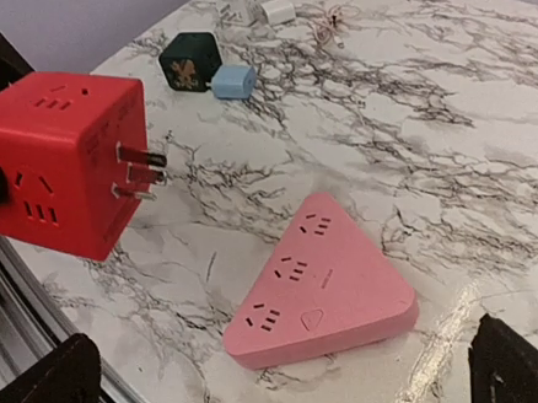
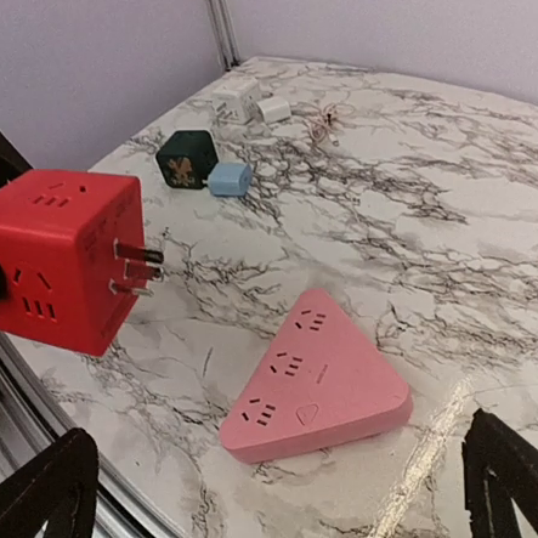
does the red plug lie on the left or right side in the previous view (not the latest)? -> left
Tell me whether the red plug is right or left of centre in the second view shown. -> left
